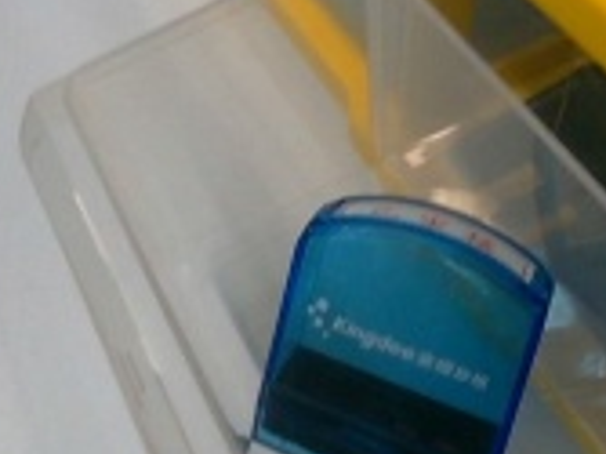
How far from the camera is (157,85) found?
0.146 meters

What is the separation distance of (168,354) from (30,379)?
0.126m

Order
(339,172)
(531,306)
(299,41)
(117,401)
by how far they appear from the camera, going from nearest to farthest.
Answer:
(531,306)
(299,41)
(117,401)
(339,172)

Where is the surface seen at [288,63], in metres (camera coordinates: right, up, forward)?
(-0.004, 0.038, 0.180)

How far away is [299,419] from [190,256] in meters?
0.091

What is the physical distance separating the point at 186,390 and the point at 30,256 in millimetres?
148

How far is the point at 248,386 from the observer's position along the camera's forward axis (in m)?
0.219

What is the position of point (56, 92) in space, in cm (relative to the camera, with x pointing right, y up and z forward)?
(-4.5, 2.5, 14.0)

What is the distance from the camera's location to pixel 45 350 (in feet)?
0.747

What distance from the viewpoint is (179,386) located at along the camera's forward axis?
113 mm

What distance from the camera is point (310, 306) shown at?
15.5 centimetres

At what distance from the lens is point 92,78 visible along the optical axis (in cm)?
14.1

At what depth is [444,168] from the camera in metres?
0.185

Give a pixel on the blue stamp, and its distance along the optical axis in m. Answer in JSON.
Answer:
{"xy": [400, 357], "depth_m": 0.153}

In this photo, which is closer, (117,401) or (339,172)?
(117,401)

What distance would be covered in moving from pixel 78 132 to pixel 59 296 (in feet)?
0.370

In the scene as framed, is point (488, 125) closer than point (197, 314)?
Yes

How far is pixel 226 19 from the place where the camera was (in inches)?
5.89
